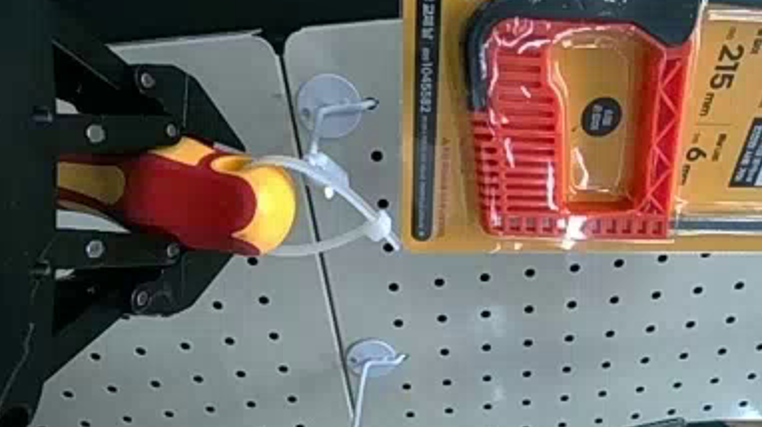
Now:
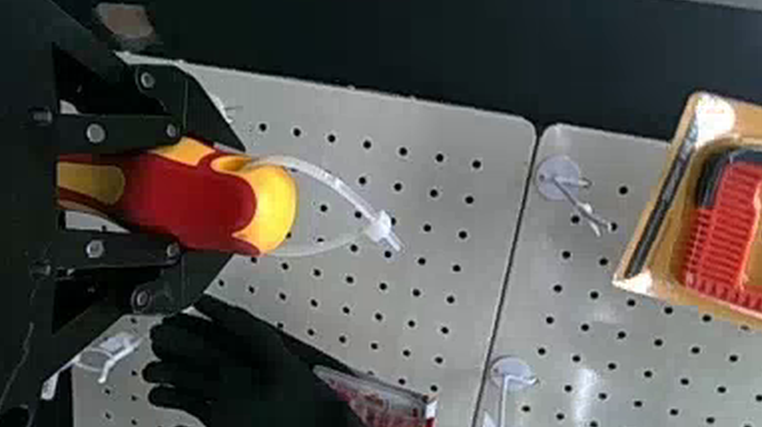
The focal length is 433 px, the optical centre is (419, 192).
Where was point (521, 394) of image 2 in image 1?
[393, 375]
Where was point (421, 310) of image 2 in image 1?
[233, 322]
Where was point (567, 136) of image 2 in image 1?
[315, 42]
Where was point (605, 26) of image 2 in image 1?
out of view
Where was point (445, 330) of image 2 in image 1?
[274, 335]
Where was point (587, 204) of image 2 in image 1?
[381, 131]
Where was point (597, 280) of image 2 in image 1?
hidden
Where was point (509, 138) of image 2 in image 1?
[243, 69]
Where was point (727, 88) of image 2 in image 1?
out of view
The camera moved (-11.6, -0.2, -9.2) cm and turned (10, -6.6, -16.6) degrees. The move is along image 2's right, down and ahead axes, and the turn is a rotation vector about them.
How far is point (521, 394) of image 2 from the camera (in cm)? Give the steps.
In image 1: (393, 375)
Lens distortion: small
With the camera's turn undone = (393, 375) rotated by (-10, 6.6, 16.6) degrees = (375, 460)
Shift in x = 375 − 521 = -146 px
Pixels from centre = 375 − 419 = -44 px
Depth = (focal length × move right − pixels from centre × move ahead) ÷ shift = (433 × (-11.6) − (-44) × (-9.2)) ÷ (-146) = (-5022.8 − 404.8) ÷ (-146) = -5427.6 ÷ (-146) = 37.2 cm
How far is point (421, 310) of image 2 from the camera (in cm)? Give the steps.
In image 1: (233, 322)
Lens distortion: small
With the camera's turn undone = (233, 322) rotated by (-10, 6.6, 16.6) degrees = (240, 346)
Shift in x = 240 − 421 = -181 px
Pixels from centre = 240 − 419 = -179 px
Depth = (focal length × move right − pixels from centre × move ahead) ÷ shift = (433 × (-11.6) − (-179) × (-9.2)) ÷ (-181) = (-5022.8 − 1646.8) ÷ (-181) = -6669.6 ÷ (-181) = 36.8 cm
